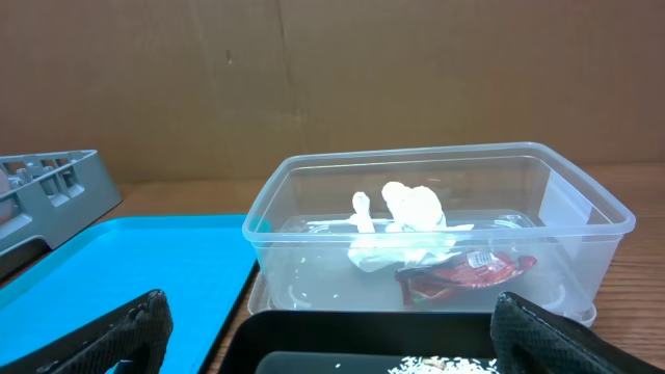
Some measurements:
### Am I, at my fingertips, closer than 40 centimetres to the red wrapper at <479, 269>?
yes

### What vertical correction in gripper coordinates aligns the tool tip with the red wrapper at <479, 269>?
down by 10.7 centimetres

